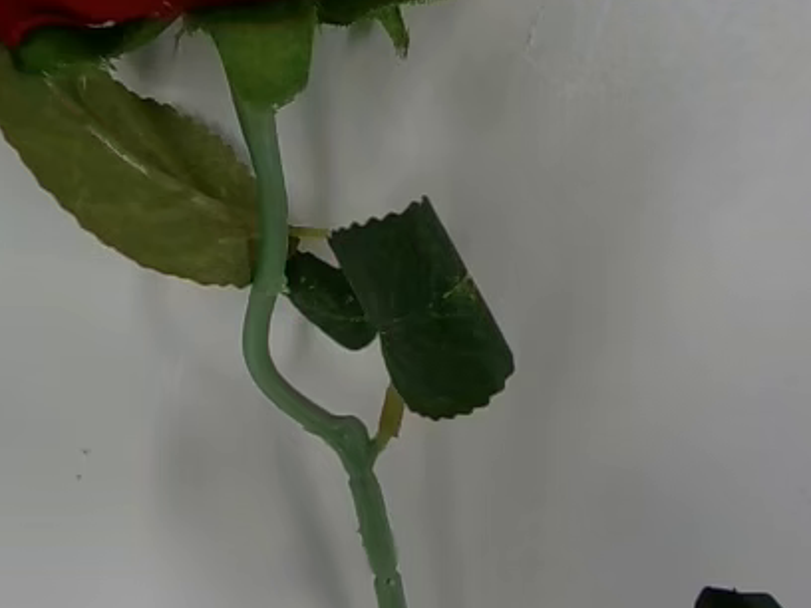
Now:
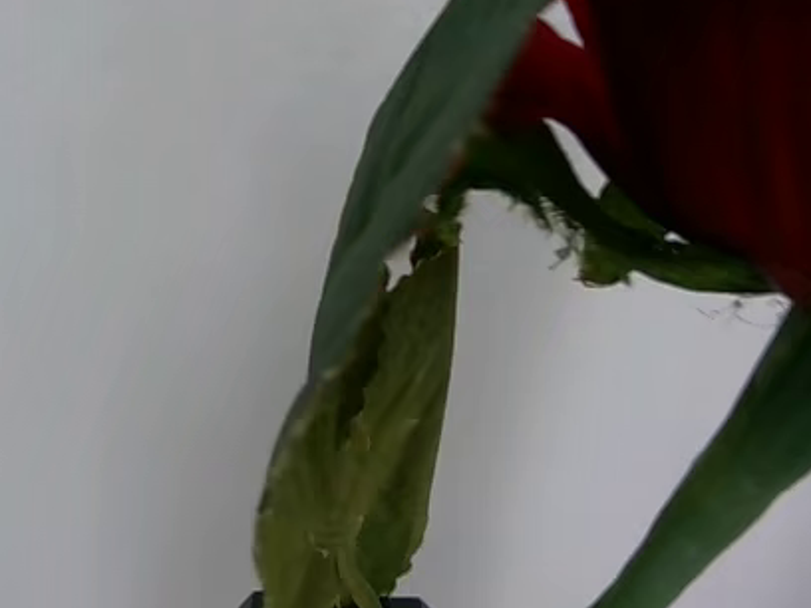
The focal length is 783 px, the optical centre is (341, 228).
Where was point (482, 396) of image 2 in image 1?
out of view
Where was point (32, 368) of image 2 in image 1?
[612, 187]
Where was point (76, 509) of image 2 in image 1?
[598, 389]
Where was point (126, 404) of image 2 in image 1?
[707, 267]
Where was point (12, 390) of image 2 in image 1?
[579, 211]
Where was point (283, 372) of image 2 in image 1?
out of view
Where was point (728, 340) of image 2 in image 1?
out of view
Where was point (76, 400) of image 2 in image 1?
[649, 245]
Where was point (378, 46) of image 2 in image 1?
out of view
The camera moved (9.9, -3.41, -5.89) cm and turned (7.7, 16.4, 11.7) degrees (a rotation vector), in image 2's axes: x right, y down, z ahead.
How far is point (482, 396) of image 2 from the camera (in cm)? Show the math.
Same point in image 1: out of view, so can't triangulate
Depth ≈ 29.9 cm
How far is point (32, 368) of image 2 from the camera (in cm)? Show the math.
Same point in image 1: (612, 187)
Lens distortion: small
With the camera's turn undone = (612, 187) rotated by (-7.7, -16.4, -11.7) degrees = (376, 263)
Parallax in x = 376 − 32 = 344 px
Pixels from centre = 376 − 341 = 35 px
Depth = (focal length × move right − pixels from centre × move ahead) / parallax = (783 × 9.9 − 35 × (-5.89)) / 344 = (7751.7 − (-206.15)) / 344 = 7957.85 / 344 = 23.1 cm
